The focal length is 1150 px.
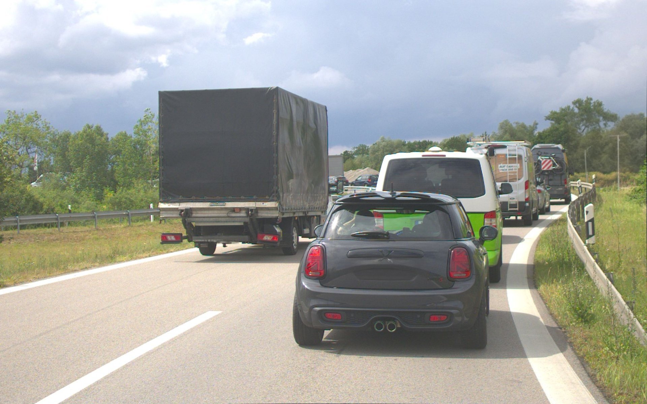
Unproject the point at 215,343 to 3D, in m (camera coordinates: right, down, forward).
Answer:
(-0.99, 1.36, 10.81)

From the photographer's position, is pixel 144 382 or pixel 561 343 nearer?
pixel 144 382

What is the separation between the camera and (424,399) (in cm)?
810

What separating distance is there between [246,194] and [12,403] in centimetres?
1315

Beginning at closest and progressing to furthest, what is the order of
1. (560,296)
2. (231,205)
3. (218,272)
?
1. (560,296)
2. (218,272)
3. (231,205)

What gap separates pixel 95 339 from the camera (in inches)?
439

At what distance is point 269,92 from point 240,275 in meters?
4.05

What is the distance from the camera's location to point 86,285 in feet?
56.1

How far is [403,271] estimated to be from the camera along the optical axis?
9998mm

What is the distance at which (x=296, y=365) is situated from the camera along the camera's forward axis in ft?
31.6

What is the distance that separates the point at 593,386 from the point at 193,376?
3073 millimetres

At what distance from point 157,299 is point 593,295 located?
5.54m

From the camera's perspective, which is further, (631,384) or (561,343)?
(561,343)

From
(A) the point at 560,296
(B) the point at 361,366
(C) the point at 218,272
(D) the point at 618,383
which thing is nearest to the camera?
(D) the point at 618,383

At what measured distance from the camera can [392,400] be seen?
823 centimetres

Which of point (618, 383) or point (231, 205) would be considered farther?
point (231, 205)

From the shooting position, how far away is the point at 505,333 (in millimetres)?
11597

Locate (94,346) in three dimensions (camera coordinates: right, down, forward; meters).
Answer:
(-2.09, 1.37, 10.66)

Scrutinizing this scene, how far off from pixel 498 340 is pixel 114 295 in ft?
20.9

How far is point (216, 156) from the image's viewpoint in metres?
21.1

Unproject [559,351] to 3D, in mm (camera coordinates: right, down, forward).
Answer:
(2146, 1376, 10415)

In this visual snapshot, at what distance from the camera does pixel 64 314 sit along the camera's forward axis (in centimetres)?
1349

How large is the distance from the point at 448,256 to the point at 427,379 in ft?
4.39
